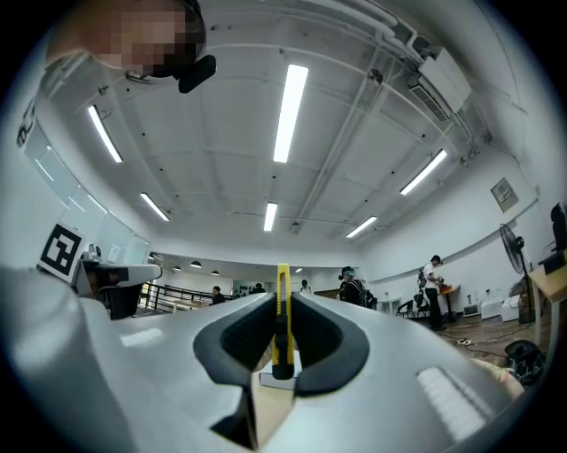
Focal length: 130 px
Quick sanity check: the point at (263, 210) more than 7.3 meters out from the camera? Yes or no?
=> No
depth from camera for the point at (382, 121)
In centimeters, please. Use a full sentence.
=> Seen from the camera, the point at (382, 121) lies at a depth of 165.2 centimeters.
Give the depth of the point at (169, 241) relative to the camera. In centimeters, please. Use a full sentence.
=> Relative to the camera, the point at (169, 241) sits at a depth of 395.3 centimeters.
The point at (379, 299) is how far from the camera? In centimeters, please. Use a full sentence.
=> The camera is separated from the point at (379, 299) by 396.8 centimeters.
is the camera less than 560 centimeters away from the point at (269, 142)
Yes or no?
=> Yes
